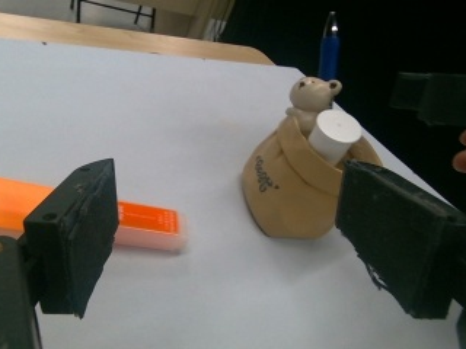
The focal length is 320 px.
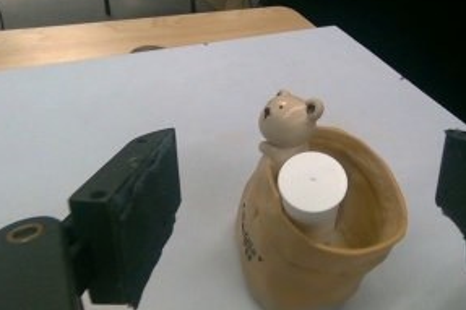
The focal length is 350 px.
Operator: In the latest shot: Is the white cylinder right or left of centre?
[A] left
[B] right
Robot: B
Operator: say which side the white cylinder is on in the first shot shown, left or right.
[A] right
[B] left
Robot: A
